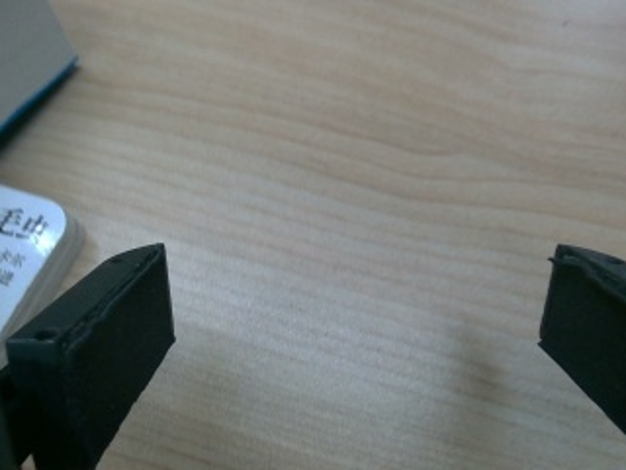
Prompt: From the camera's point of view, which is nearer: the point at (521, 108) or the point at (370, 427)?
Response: The point at (370, 427)

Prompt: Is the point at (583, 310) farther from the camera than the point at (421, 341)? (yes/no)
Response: No

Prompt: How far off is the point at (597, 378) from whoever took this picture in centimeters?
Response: 7.6 centimeters

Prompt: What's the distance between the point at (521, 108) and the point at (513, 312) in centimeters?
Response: 7.9 centimeters

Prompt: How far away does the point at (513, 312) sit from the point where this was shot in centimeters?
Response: 12.1 centimeters

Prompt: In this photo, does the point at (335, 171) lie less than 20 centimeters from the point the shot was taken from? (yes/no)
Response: Yes

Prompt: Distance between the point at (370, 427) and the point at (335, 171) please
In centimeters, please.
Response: 7.9 centimeters

